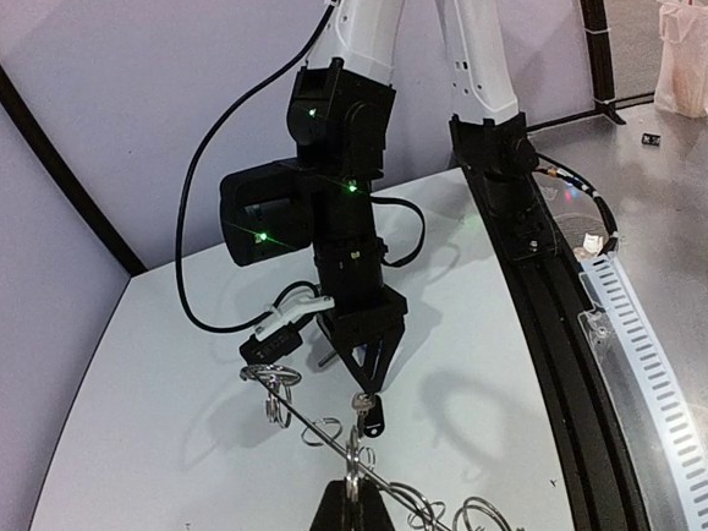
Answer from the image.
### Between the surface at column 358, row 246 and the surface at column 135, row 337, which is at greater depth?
Comparing the surface at column 358, row 246 with the surface at column 135, row 337, the object at greater depth is the surface at column 135, row 337.

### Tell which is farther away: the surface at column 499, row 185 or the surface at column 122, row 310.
Of the surface at column 499, row 185 and the surface at column 122, row 310, the one with the larger depth is the surface at column 122, row 310.

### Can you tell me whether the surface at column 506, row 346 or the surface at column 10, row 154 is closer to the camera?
The nearer to the camera, of the surface at column 506, row 346 and the surface at column 10, row 154, is the surface at column 506, row 346.

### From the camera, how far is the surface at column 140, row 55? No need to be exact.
The depth at the surface at column 140, row 55 is 23 inches.

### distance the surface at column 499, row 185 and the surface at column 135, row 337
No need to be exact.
The real-world distance between the surface at column 499, row 185 and the surface at column 135, row 337 is approximately 25 inches.

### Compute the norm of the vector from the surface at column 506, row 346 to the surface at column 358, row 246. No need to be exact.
The distance separating the surface at column 506, row 346 and the surface at column 358, row 246 is roughly 7 inches.

